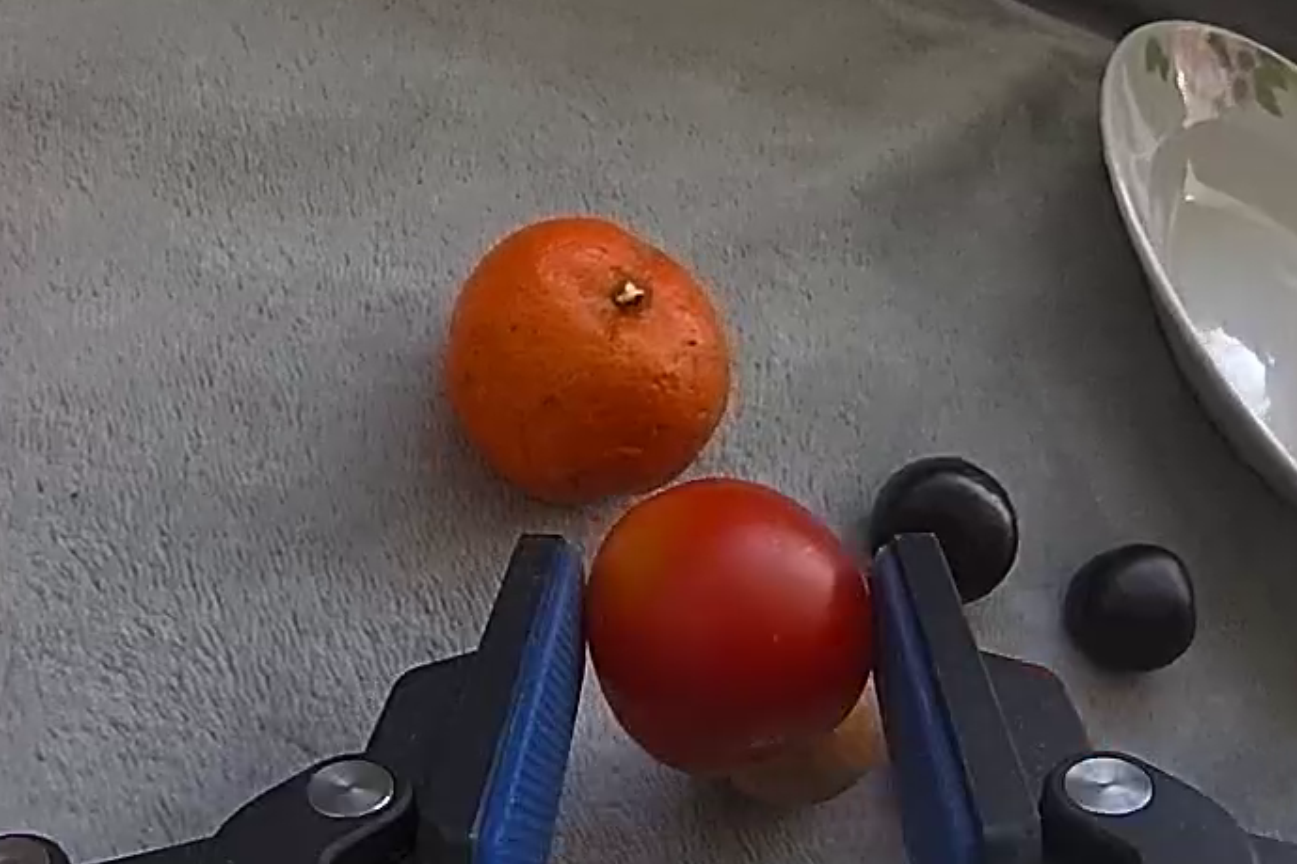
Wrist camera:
> depth check: the red tomato vs the dark small fruit seen at column 955, row 501, which is farther
the dark small fruit
> Width across the large orange seen at column 588, row 356, please. Roughly is fine.
about 39 millimetres
> how far away is the large orange seen at column 588, row 356 from the camera in this shot
Roughly is fine.
about 148 millimetres
